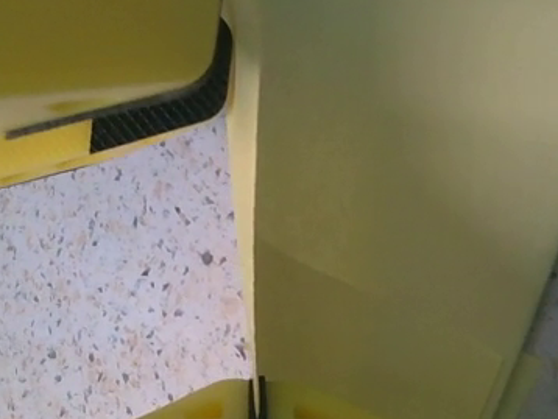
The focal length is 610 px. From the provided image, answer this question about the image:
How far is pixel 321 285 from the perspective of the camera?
12.6 cm

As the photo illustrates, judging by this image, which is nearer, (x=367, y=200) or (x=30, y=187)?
(x=367, y=200)

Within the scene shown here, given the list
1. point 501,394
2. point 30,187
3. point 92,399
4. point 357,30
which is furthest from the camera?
point 30,187

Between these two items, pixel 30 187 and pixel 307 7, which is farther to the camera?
pixel 30 187

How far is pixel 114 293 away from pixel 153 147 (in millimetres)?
42

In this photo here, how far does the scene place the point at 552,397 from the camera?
0.318 ft

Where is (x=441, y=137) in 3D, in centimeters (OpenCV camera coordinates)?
(2.9, -1.3, 11.2)

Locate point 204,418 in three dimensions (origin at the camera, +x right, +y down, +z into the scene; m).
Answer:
(-0.009, 0.026, 0.078)

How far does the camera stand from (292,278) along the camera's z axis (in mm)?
131

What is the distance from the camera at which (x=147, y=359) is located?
0.16 m

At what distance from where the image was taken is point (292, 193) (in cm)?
13.3

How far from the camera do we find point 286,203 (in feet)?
0.44

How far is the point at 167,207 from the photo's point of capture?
0.529 feet

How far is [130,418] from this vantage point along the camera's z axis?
15.8cm

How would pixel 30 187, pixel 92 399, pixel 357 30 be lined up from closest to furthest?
pixel 357 30 < pixel 92 399 < pixel 30 187

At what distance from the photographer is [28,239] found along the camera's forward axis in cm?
20.4

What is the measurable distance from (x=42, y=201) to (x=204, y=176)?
0.08m

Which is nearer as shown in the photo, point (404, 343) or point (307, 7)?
point (404, 343)

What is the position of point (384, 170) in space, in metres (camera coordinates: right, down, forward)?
(0.020, -0.008, 0.119)

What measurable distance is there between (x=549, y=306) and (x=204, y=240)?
0.263 ft

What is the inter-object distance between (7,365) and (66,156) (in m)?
0.14
